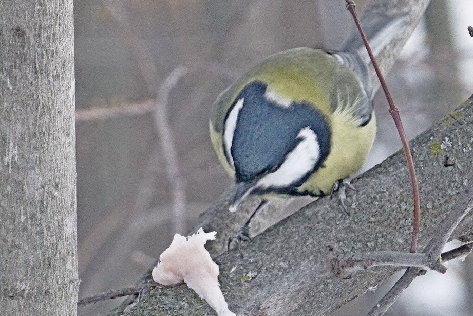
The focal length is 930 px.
Q1. What distance is the great tit bird at column 300, row 118 from the camera at? Tell me briefly.
A1. Around 303 millimetres.

Q2. How far back from the lens is the white fat chunk at column 195, row 273? Tell me briefly.
A2. Around 254 millimetres.

Q3. Along the viewing direction, how far away is pixel column 65, row 151? Tell me briefly.
A3. 221 millimetres.

Q4. Depth reading at pixel column 46, row 297? Tell me briefly.
A4. Maybe 221 millimetres.

Q5. The white fat chunk at column 195, row 273 is how far from the great tit bird at column 300, row 118? Tell me briefly.
A5. Around 74 millimetres, point to point.

Q6. the depth at pixel column 303, row 89? Answer in a sentence.
A6. Its depth is about 322 millimetres.

Q7. Estimate the camera's range to pixel column 218, row 281. Tell me briefly.
A7. Roughly 252 millimetres.

